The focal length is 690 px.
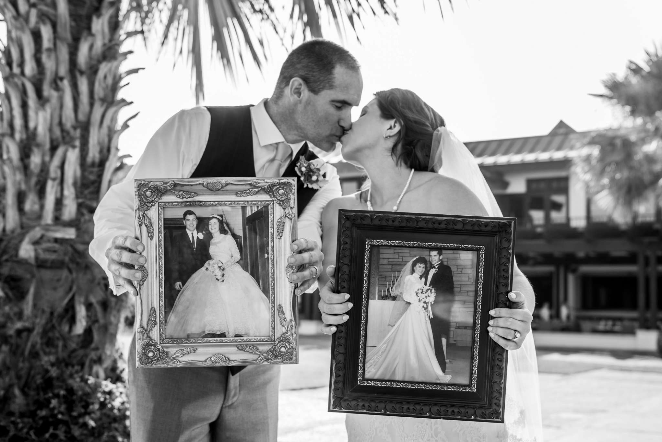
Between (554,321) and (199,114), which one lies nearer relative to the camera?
(199,114)

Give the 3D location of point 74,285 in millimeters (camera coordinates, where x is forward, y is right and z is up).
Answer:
(3416, -1287, -325)

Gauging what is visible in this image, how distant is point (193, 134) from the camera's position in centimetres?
247

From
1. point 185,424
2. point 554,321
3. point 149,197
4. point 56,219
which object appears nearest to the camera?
point 149,197

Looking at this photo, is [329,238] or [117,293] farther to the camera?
[329,238]

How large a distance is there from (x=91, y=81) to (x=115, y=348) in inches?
56.7

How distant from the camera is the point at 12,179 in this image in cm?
349

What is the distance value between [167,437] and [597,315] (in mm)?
26571

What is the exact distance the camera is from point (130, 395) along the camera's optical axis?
7.57 ft

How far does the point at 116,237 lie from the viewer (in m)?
1.94

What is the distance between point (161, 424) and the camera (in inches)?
87.9

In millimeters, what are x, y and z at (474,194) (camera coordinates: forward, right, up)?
(2430, 506, 95)

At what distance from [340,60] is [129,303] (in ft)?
6.13

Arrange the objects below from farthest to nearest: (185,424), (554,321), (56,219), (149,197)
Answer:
(554,321) > (56,219) > (185,424) > (149,197)

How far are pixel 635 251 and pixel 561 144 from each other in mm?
4787

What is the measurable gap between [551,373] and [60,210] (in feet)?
35.4

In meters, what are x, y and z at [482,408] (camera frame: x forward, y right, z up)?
(1.93, 0.43, -0.53)

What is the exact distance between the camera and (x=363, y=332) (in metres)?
1.96

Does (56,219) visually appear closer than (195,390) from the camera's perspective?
No

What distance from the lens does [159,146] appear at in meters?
2.44

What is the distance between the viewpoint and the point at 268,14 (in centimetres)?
458

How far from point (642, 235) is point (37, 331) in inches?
891

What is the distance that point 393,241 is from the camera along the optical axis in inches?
76.5
